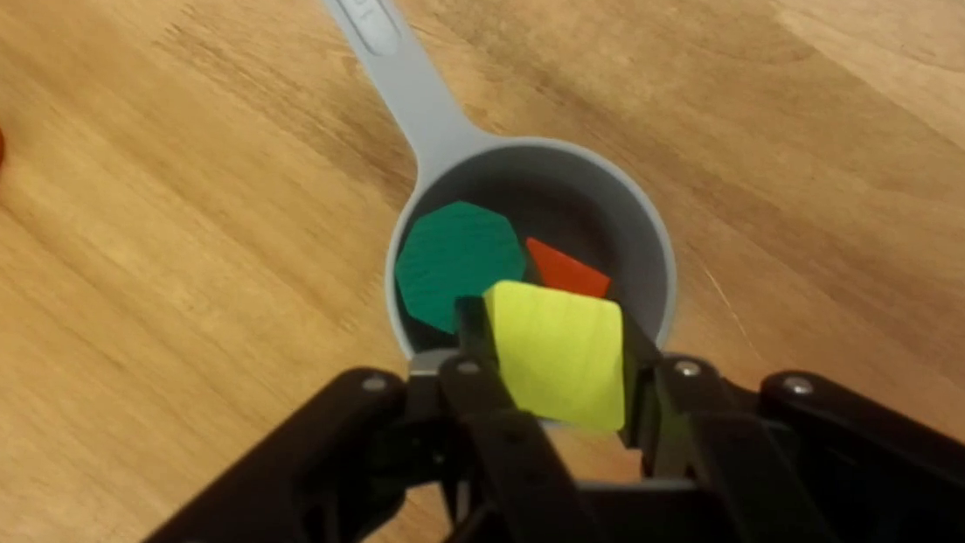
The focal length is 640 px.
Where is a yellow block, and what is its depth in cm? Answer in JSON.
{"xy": [556, 327], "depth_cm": 14.4}
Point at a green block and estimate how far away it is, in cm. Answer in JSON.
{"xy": [459, 255], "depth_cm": 19.1}
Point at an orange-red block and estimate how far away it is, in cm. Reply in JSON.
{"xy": [568, 274], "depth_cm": 21.0}
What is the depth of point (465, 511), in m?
0.105
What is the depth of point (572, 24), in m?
0.254
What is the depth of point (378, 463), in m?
0.117
